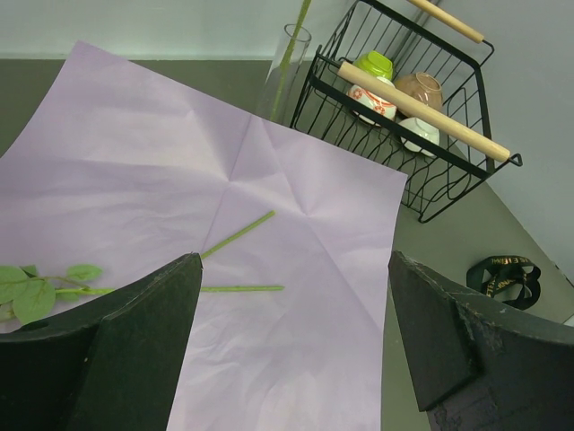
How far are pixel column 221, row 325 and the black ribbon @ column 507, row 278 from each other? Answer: 500 millimeters
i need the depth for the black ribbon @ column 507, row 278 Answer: 607 millimeters
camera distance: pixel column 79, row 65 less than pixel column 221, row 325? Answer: No
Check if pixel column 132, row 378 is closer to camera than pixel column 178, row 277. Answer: Yes
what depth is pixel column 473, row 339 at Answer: 78 millimeters
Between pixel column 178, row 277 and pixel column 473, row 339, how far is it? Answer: 91 millimeters
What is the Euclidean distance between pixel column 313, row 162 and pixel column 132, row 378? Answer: 461 millimeters
